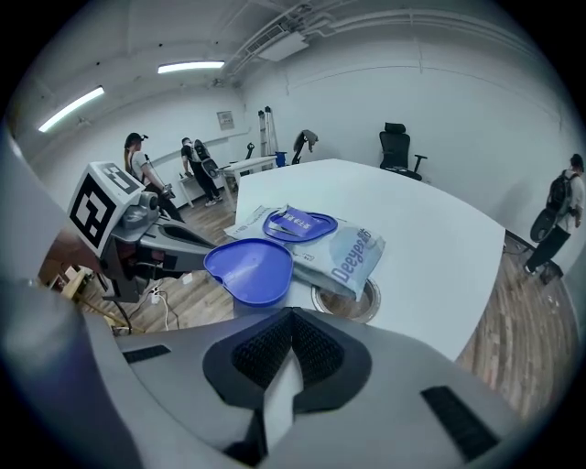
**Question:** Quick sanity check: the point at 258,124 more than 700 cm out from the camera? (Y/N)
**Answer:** N

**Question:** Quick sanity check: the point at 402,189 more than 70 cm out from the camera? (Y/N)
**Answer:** N

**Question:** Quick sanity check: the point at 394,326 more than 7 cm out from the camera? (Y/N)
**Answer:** Y

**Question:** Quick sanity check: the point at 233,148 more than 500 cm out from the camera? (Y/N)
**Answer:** N

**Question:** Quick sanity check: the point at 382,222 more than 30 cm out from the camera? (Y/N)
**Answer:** N

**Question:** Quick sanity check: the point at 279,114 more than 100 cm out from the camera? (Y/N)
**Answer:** Y

